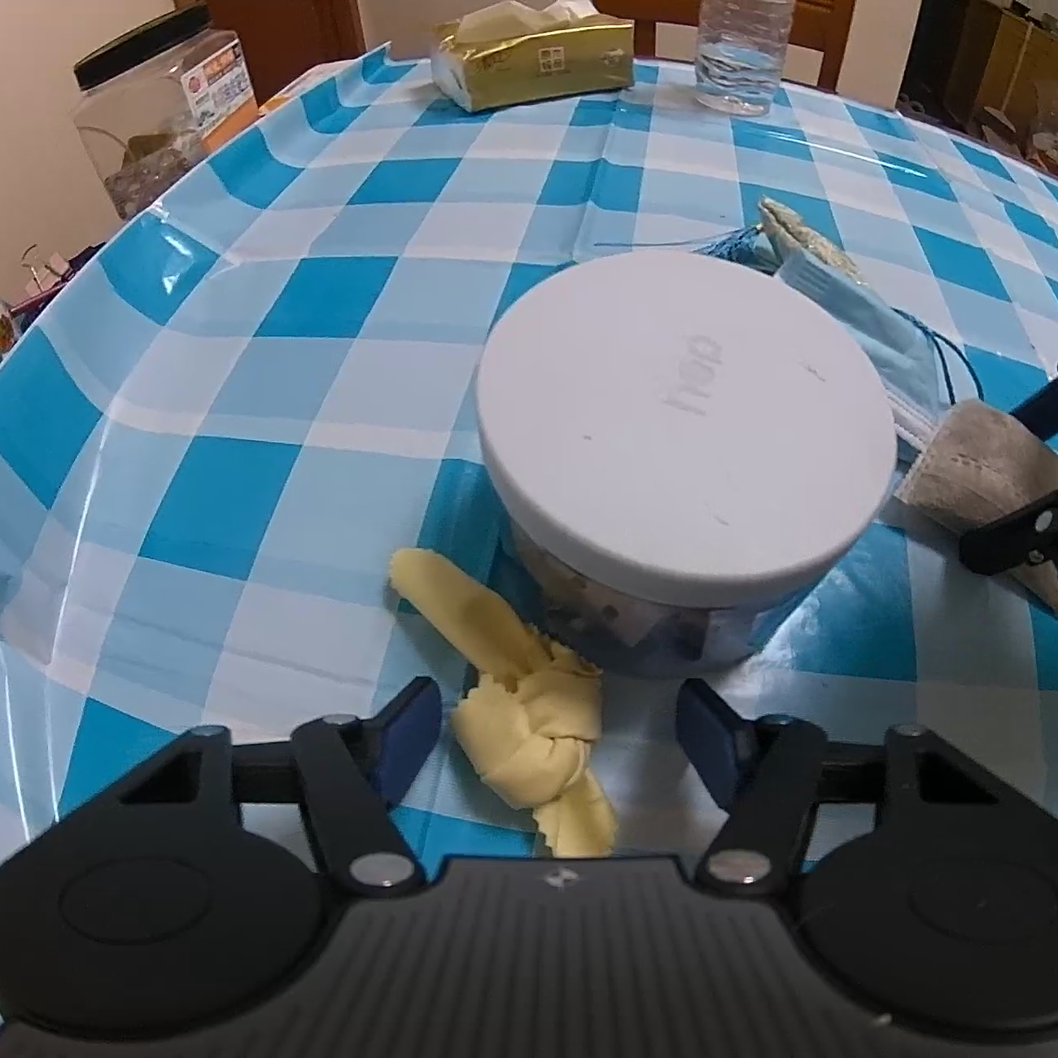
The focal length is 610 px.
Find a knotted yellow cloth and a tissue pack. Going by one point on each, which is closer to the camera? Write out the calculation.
Knotted yellow cloth: pixel (522, 717), depth ≈ 14.1 cm
Tissue pack: pixel (534, 64), depth ≈ 32.7 cm
Depths: 14.1 < 32.7
Answer: knotted yellow cloth
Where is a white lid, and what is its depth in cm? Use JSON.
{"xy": [686, 424], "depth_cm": 12.3}
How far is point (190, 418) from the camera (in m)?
0.218
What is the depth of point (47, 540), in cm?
17.4
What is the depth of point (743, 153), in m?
0.319
